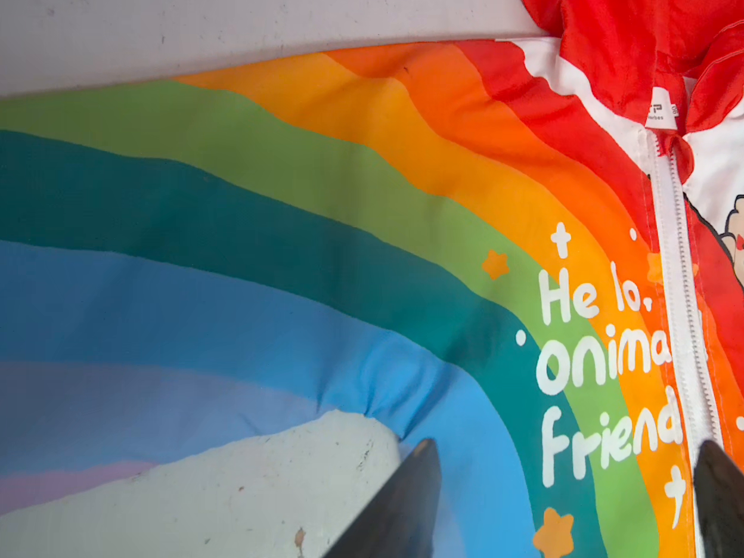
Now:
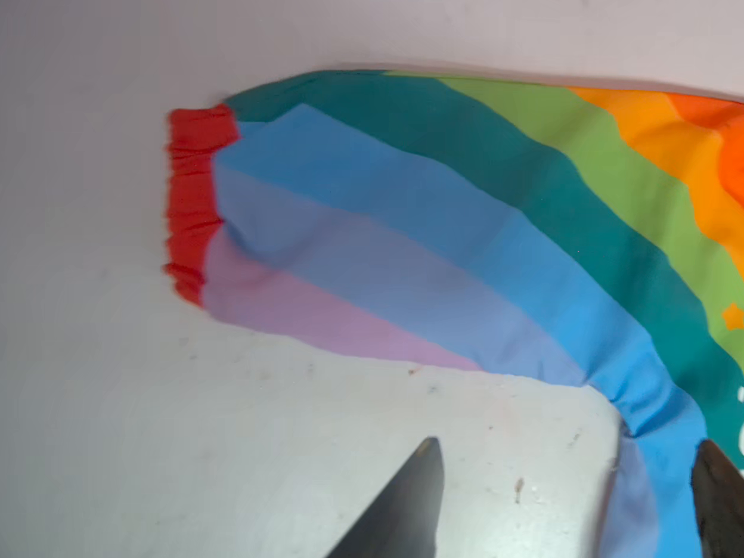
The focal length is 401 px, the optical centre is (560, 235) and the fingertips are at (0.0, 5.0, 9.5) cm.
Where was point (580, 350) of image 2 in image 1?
[301, 379]
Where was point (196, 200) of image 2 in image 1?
out of view
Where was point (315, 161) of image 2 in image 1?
out of view
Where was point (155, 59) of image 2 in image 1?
out of view
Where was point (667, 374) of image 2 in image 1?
[430, 354]
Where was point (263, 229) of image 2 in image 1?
out of view
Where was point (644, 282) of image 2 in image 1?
[350, 270]
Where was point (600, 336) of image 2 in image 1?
[321, 352]
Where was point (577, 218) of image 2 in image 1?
[237, 231]
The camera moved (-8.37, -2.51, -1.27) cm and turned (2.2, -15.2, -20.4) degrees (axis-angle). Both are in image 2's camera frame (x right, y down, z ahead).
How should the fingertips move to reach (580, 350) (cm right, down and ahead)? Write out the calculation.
Same point in image 1: (301, 379)
Lens distortion: small
With the camera's turn undone = (301, 379) rotated by (-2.2, 15.2, 20.4) degrees = (398, 306)
Shift in x = 398 − 580 = -182 px
Pixels from centre = 398 − 560 = -162 px
Depth = (focal length × move right − pixels from centre × move ahead) ÷ shift = (401 × (-8.37) − (-162) × (-1.27)) ÷ (-182) = (-3356.37 − 205.74) ÷ (-182) = -3562.11 ÷ (-182) = 19.6 cm
Right of the camera ≈ 1.0 cm
Down from the camera ≈ 5.3 cm
From the fingertips = (right, down, depth) − fingertips = (1.0, 5.3, 19.6) − (0.0, 5.0, 9.5) = (1.0, 0.3, 10.1) cm
Between the fingers? no
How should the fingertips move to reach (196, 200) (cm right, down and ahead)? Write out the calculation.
Same point in image 1: out of view, so can't triangulate
Depth by eye ≈ 15.6 cm
Right of the camera = (x − centre x) × depth ÷ focal length = (196 − 560) × 15.6 ÷ 401 = -14.2 cm
Down from the camera = (y − centre y) × depth ÷ focal length = (200 − 235) × 15.6 ÷ 401 = -1.4 cm
From the fingertips = (right, down, depth) − fingertips = (-14.2, -1.4, 15.6) − (0.0, 5.0, 9.5) = (-14.2, -6.4, 6.1) cm
Between the fingers? no
